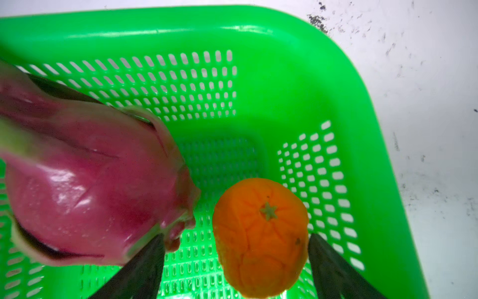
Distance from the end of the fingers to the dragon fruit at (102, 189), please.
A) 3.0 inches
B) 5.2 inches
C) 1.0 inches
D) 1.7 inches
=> A
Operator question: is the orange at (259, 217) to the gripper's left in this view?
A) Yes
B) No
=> B
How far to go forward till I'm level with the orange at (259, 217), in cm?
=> 1.0 centimetres.
